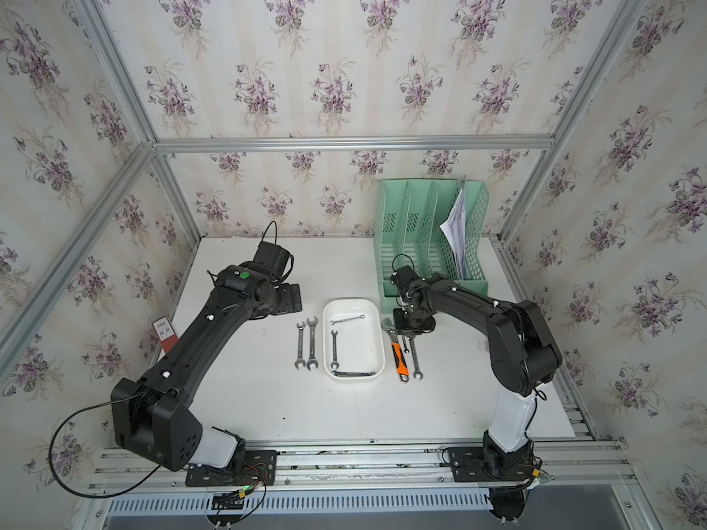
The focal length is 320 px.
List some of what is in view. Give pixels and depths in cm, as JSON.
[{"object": "small silver wrench", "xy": [300, 361], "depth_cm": 91.5}, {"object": "thin silver wrench", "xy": [335, 363], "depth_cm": 90.4}, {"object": "silver open end wrench", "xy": [417, 372], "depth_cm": 89.4}, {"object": "large silver combination wrench", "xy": [313, 362], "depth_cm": 91.0}, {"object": "orange handled adjustable wrench", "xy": [401, 368], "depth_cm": 90.2}, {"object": "silver wrench at tray bottom", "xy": [338, 373], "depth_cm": 88.9}]
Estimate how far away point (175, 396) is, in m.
0.412
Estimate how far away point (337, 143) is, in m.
0.992
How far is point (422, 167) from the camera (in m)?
1.067
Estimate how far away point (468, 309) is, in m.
0.590
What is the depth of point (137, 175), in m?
0.858
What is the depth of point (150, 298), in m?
0.980
